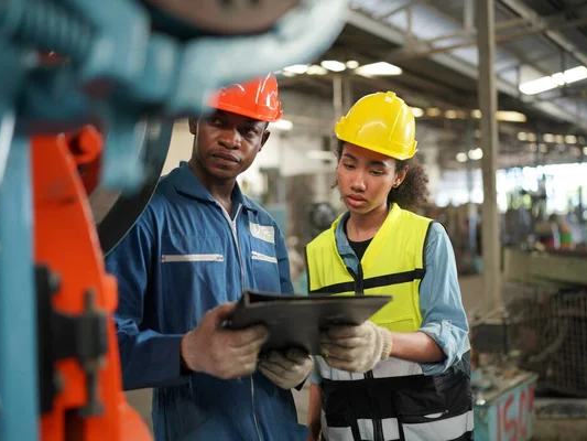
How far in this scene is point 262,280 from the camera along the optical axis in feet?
5.16

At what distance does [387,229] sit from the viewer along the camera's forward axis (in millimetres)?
1808

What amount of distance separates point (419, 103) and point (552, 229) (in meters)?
4.25

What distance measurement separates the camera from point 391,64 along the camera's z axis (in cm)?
1077

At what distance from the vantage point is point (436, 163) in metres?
19.8

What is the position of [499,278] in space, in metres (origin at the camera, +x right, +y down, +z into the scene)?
(2.13, 0.60, 5.95)

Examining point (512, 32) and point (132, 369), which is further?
point (512, 32)

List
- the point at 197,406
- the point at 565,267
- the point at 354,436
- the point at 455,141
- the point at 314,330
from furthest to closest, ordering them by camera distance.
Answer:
1. the point at 455,141
2. the point at 565,267
3. the point at 354,436
4. the point at 197,406
5. the point at 314,330

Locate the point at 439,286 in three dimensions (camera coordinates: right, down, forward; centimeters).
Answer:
(42, 19, 164)

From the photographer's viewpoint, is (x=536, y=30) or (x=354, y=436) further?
(x=536, y=30)

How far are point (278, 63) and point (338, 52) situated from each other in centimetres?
980

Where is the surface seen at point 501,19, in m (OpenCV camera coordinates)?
(3.32, -3.21, 9.19)

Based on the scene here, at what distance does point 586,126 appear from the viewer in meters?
16.3

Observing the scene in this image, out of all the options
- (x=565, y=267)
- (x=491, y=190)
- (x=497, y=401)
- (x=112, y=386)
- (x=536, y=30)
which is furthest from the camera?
(x=536, y=30)

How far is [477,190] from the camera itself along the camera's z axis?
79.9ft

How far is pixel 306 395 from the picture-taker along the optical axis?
4862mm

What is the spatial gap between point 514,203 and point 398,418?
41.6 ft

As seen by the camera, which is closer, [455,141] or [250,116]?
[250,116]

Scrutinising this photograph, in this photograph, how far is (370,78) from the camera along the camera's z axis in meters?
11.7

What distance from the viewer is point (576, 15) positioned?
905 centimetres

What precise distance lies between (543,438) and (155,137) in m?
3.84

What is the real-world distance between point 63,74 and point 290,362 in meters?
0.99

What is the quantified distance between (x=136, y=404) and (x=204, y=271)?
3.73 m
